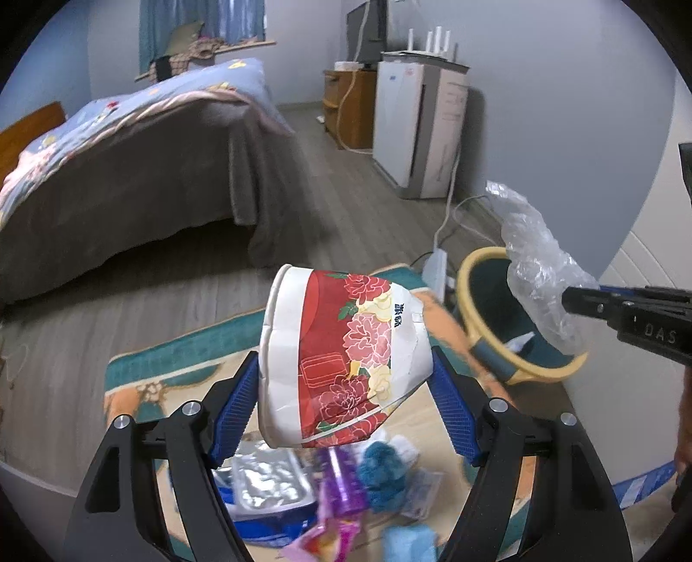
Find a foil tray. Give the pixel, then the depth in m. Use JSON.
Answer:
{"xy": [268, 480], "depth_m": 0.181}

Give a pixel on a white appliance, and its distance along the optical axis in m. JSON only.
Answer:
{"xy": [415, 126], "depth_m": 0.819}

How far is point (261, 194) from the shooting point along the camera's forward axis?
0.641 m

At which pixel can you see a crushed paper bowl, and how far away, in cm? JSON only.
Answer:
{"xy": [342, 355], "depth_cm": 11.6}

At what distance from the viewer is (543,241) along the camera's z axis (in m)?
0.148

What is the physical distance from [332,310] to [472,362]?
9.93 inches

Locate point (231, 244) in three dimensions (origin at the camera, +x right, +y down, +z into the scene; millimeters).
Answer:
(-382, -133, 815)

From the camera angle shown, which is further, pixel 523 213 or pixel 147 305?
pixel 147 305

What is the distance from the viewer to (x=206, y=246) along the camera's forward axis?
2.655 ft

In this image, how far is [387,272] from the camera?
406 millimetres

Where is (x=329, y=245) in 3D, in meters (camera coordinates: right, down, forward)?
(-0.053, -0.123, 0.823)

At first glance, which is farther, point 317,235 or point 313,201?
point 313,201

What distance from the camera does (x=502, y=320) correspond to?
0.507 meters

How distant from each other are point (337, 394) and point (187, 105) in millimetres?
703

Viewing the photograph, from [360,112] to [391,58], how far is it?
1.693ft

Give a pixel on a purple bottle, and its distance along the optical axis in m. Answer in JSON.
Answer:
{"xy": [342, 489], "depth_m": 0.187}

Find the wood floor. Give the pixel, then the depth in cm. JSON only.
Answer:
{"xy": [346, 208], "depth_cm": 97.6}

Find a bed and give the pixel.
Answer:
(130, 164)

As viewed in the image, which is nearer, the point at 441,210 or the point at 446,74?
the point at 446,74

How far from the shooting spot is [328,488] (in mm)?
191

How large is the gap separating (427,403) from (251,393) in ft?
0.776

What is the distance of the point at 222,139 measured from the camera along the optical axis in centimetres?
50.9

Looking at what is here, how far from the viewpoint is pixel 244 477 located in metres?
0.179
